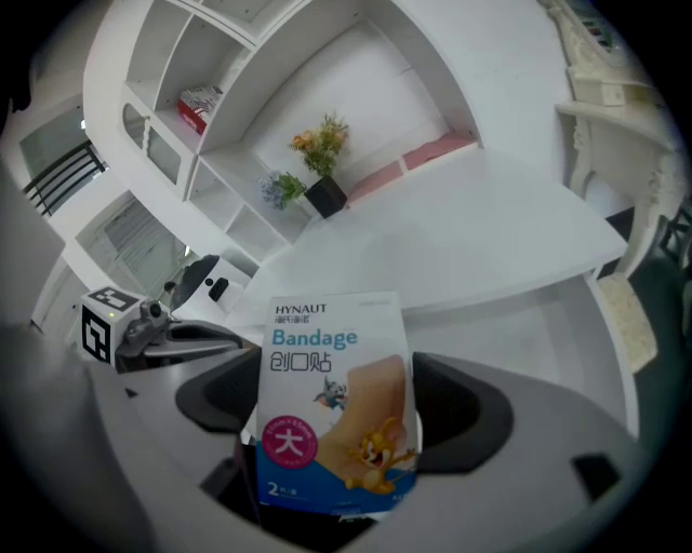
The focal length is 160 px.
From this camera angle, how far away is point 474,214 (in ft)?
0.591

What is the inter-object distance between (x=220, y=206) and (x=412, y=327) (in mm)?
949

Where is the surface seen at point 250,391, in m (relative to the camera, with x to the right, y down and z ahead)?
(-0.054, 0.070, 0.079)

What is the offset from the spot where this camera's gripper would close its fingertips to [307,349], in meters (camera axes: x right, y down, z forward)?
(-0.013, -0.007, -0.011)

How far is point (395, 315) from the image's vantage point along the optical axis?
0.101 m

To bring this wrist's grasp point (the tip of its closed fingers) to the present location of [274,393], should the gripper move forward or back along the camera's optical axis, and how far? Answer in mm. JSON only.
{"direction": "back", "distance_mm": 24}

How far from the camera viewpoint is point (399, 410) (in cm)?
7.6

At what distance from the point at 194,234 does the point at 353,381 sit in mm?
1713

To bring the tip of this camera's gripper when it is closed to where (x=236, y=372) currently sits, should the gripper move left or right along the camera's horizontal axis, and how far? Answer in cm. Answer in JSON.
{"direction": "left", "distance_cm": 4.7}

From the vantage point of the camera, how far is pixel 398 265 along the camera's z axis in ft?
0.714

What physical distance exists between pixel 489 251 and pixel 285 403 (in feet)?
0.752

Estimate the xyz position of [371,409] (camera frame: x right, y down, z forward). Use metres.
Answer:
(0.019, 0.077, 0.077)

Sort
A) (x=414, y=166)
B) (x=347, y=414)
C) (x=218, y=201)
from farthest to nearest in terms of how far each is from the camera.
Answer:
1. (x=218, y=201)
2. (x=414, y=166)
3. (x=347, y=414)

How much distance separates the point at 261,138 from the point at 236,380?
84.4 cm

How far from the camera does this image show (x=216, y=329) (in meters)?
0.169

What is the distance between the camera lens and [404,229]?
258 mm

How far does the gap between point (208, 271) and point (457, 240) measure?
1235mm

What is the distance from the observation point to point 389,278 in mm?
213

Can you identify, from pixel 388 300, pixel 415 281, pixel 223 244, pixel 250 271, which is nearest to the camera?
pixel 388 300

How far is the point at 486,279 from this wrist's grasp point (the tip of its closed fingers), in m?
0.160

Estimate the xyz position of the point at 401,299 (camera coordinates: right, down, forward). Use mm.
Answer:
(72, 28, 179)

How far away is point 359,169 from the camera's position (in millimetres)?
575

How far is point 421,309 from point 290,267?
0.414m

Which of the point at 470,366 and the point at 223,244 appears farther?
the point at 223,244

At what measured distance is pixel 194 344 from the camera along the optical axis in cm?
13.5

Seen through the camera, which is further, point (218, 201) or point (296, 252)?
point (218, 201)

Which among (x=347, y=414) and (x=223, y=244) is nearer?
(x=347, y=414)
